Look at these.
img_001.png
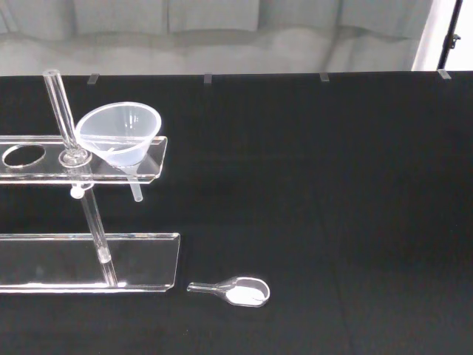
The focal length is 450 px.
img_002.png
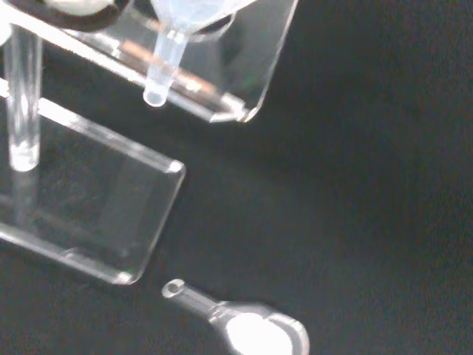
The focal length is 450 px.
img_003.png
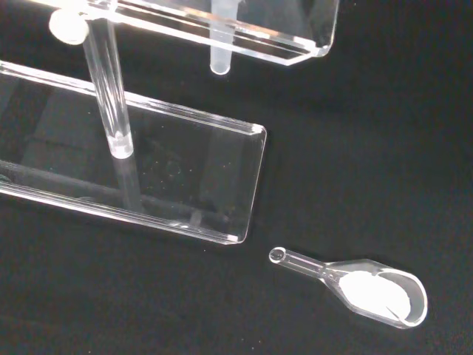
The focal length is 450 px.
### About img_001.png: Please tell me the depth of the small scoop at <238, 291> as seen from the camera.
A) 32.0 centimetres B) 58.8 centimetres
B

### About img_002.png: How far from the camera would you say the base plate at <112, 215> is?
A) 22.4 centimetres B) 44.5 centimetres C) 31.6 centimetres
C

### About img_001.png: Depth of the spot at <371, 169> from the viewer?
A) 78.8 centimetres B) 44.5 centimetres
A

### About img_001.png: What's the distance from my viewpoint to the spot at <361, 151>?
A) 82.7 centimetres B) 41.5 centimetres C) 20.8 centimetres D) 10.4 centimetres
A

